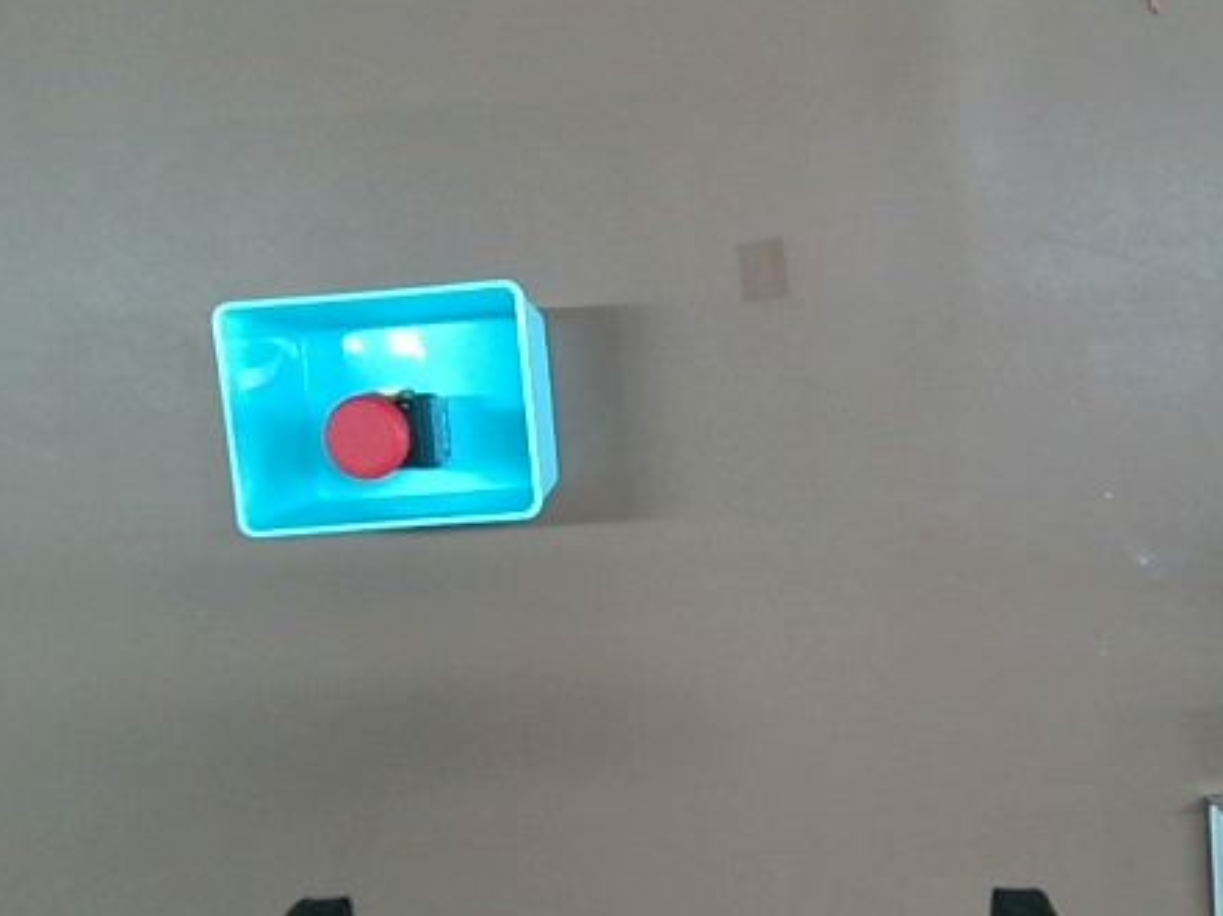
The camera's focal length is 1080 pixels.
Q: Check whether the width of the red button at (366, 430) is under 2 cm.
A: no
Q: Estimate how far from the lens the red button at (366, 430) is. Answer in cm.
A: 47.9 cm
